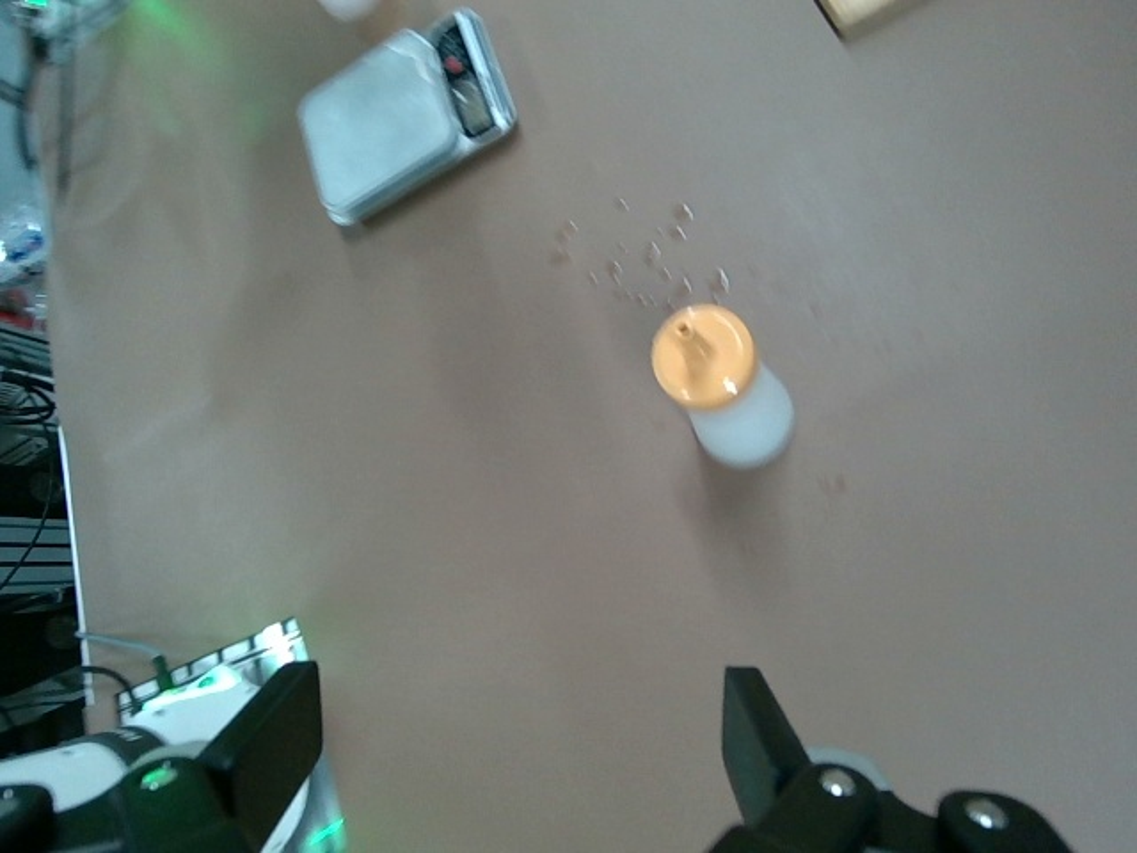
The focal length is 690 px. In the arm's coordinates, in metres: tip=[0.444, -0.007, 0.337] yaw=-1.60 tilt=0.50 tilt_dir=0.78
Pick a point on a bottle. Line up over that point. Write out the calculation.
Bottle: pixel (720, 382)
Spot straight below the gripper: (735, 614)
Error right in the picture ≈ 0.022 m, after correcting for the viewing angle (in raw pixels, the point is left of the landing spot)
Error up in the picture ≈ 0.121 m
Picture right, in the arm's axes = (cos(yaw), sin(yaw)) = (cos(-1.60), sin(-1.60)) = (-0.029, -1.000)
Picture up, in the arm's axes = (-sin(yaw), cos(yaw)) = (1.000, -0.029)
Move = error right * picture right + error up * picture up = 0.022 * (-0.029, -1.000) + 0.121 * (1.000, -0.029) = (0.120, -0.026) m
Goal = tip + move = (0.444, -0.007) + (0.120, -0.026) = (0.564, -0.033) m
Length of the move = sqrt(0.120^2 + (-0.026)^2) = 0.123 m
Lined up before moving (within 0.02 m)? 0.123 >= 0.02, so no
